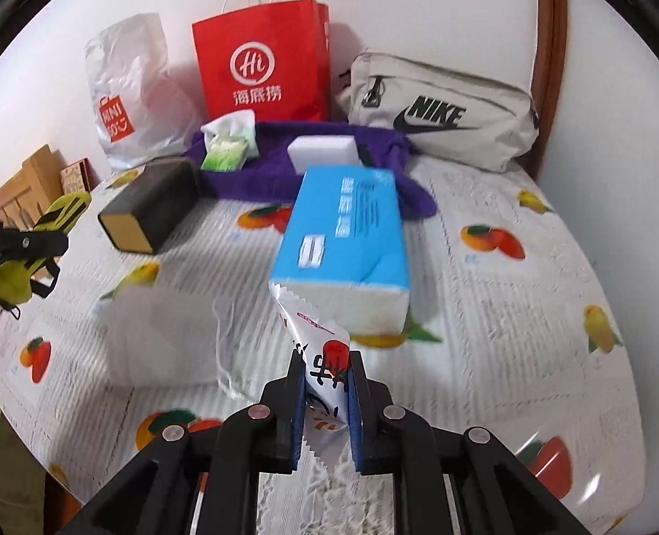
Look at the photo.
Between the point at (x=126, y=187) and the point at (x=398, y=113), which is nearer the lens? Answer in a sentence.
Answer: The point at (x=126, y=187) is in front.
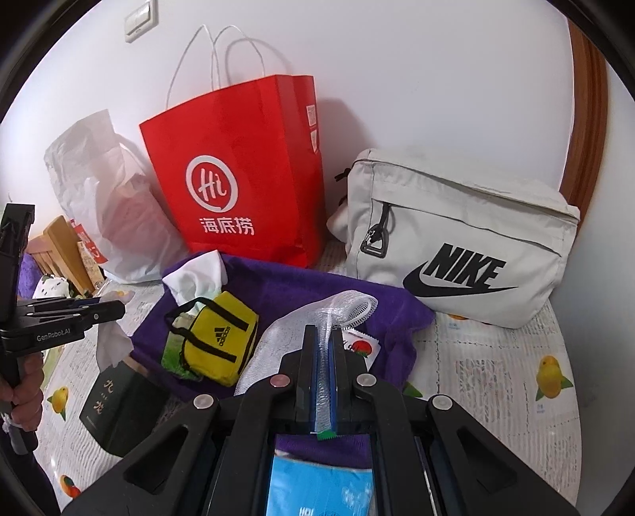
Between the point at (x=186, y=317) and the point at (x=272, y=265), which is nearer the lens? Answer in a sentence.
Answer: The point at (x=186, y=317) is in front.
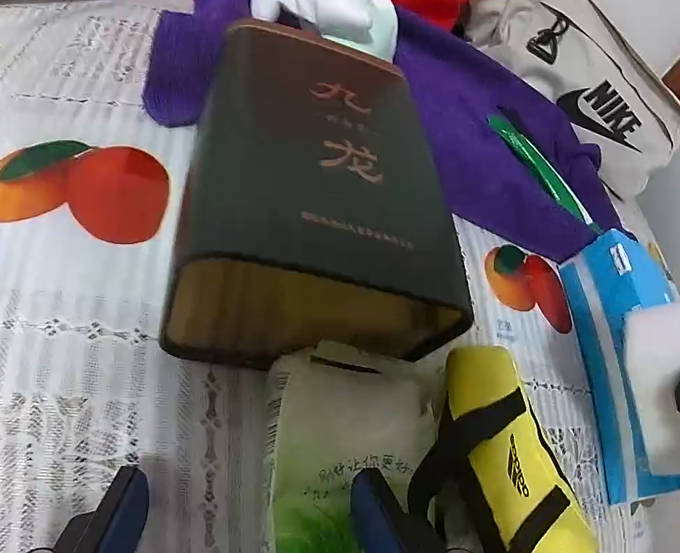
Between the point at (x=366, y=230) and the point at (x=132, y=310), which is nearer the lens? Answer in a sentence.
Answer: The point at (x=366, y=230) is in front.
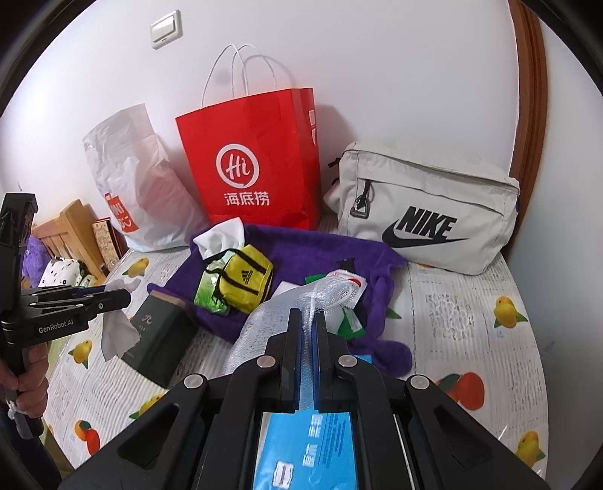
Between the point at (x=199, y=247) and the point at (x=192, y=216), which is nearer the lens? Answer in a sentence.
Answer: The point at (x=199, y=247) is in front.
